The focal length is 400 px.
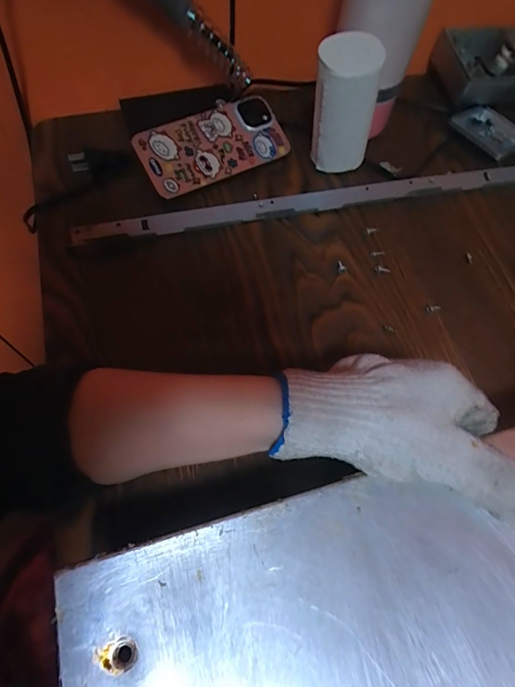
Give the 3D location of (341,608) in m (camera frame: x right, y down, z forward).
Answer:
(0.040, 0.128, 0.194)

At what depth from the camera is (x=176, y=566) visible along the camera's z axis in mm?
199

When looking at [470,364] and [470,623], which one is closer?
[470,623]

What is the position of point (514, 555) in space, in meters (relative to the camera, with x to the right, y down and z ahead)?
(0.133, 0.109, 0.207)

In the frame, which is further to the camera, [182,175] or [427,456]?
[182,175]

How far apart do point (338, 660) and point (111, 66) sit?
1.424ft

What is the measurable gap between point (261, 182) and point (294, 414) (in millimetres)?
261

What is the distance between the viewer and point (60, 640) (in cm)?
18.4

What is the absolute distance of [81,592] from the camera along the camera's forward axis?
19.3cm

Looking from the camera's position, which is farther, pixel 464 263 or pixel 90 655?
pixel 464 263

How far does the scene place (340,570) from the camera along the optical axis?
20.1 cm

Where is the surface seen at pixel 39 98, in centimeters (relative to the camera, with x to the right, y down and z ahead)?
(-19.5, -22.0, 36.1)

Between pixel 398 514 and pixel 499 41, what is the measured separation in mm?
502

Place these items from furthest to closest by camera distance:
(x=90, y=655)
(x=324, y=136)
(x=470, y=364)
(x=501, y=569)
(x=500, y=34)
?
(x=500, y=34), (x=324, y=136), (x=470, y=364), (x=501, y=569), (x=90, y=655)

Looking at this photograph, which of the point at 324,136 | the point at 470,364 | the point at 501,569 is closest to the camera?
the point at 501,569

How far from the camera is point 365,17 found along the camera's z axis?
1.021ft

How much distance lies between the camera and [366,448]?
0.684 feet

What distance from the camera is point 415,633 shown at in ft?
0.625

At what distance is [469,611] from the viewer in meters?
0.195

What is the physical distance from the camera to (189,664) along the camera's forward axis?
0.604 feet

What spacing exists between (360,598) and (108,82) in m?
0.433

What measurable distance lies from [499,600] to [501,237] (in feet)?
1.019

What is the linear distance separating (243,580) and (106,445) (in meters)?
0.101
